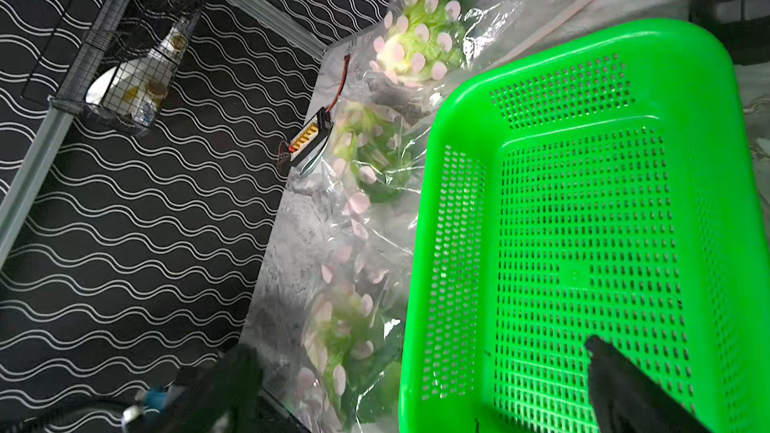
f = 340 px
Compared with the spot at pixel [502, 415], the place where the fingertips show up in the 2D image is higher.
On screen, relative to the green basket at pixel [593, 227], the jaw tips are lower.
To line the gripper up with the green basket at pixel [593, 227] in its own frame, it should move 16.8 centimetres right and 11.3 centimetres down.
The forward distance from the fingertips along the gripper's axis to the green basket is 22.4 centimetres.
